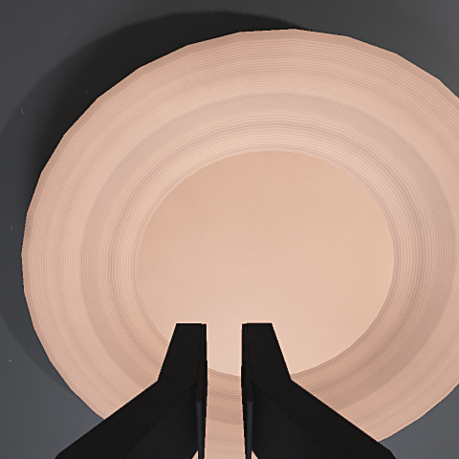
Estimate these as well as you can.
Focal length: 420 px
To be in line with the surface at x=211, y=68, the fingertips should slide 0.4 cm to the left.
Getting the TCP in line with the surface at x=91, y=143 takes 5.5 cm to the left and 4.5 cm up.
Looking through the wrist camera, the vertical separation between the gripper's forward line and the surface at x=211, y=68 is 7.4 cm up.
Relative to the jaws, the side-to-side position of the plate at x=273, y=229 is 2.5 cm to the right.
